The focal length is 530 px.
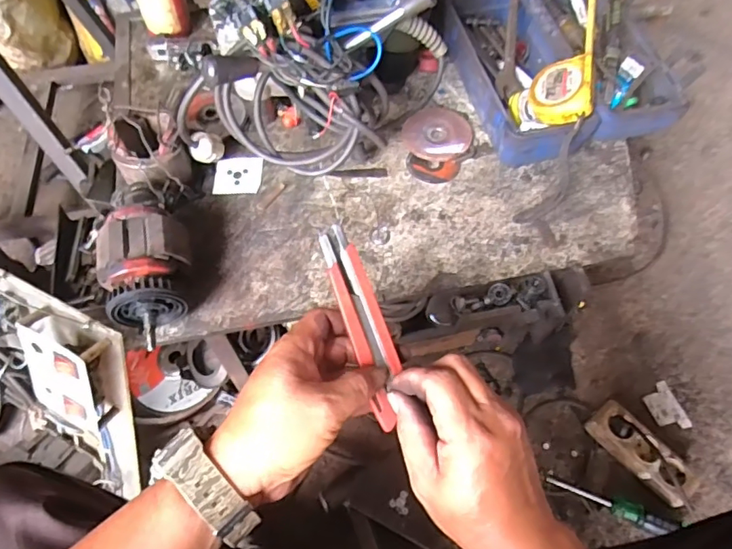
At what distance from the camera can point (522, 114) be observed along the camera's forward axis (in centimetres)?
66.1

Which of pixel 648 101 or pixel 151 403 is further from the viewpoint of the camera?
pixel 151 403

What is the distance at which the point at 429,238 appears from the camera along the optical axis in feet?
2.07

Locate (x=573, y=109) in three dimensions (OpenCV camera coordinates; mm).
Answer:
(241, -192, 620)

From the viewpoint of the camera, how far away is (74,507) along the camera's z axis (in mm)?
339

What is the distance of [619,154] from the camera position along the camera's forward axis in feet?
2.29

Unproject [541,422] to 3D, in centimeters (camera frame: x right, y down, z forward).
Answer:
(27.5, 23.3, 83.6)

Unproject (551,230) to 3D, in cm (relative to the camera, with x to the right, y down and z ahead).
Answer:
(22.3, -5.3, 64.1)

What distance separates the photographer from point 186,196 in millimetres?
633

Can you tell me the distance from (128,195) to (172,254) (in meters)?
0.10

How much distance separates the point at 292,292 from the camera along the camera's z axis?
23.23 inches

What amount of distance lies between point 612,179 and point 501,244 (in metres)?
0.18

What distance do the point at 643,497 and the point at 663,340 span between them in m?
0.27

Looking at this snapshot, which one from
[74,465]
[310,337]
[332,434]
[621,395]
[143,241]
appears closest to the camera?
[332,434]

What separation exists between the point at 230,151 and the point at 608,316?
0.67m

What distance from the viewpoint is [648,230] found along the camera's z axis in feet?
3.28

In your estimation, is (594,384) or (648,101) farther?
(594,384)

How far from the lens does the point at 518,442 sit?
1.071 ft

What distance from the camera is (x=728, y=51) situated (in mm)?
1236

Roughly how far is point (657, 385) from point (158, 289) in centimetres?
77.2

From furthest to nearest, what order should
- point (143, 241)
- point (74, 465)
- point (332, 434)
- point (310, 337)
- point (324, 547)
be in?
point (324, 547) → point (74, 465) → point (143, 241) → point (310, 337) → point (332, 434)

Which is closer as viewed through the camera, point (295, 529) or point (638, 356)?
point (295, 529)

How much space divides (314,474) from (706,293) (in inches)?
29.21
